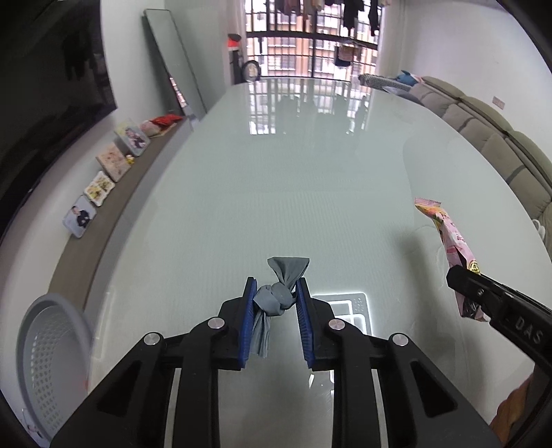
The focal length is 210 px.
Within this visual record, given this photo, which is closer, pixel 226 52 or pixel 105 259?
pixel 105 259

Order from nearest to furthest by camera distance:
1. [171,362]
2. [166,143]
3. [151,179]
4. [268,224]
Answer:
[171,362] < [268,224] < [151,179] < [166,143]

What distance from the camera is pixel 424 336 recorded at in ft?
0.434

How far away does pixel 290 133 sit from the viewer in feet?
1.148

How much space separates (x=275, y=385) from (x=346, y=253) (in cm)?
12.9

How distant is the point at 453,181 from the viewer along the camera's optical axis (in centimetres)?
28.0

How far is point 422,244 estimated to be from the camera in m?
0.194

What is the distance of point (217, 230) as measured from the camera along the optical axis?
0.208 m

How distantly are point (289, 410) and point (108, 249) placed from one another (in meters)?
0.869

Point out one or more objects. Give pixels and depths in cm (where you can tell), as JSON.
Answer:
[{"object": "grey perforated basket", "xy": [52, 341]}, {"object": "knotted grey bag", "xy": [276, 299], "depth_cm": 10.8}, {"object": "sofa", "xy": [500, 144]}, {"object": "glass table", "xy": [276, 172]}, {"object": "wrapper", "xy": [449, 241], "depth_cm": 12.9}]

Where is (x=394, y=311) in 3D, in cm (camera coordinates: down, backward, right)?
(6.9, -15.1, 10.1)

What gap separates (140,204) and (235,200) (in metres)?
0.918

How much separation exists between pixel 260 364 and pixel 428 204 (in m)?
0.199

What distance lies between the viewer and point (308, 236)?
20.3 cm

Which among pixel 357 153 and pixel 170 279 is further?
pixel 357 153

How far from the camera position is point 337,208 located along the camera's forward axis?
0.228 metres

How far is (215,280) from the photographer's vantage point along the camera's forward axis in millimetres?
173

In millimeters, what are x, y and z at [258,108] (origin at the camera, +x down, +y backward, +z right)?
(-296, -450, -41)
